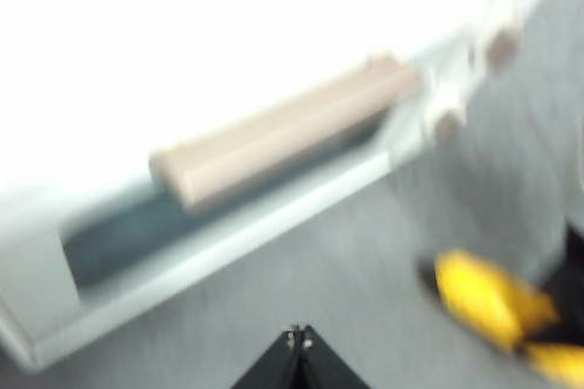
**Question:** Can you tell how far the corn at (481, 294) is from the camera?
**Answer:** About 39.6cm.

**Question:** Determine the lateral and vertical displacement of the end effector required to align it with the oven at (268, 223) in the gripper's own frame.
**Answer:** 2.3cm to the left, 5.4cm down.

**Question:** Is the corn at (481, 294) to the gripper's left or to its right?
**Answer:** Right.

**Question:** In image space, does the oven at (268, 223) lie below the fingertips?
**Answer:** No.

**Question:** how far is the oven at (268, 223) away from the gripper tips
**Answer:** About 26.0cm.

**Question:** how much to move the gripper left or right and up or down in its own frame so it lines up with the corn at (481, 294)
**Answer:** 13.2cm to the right, 10.8cm down.

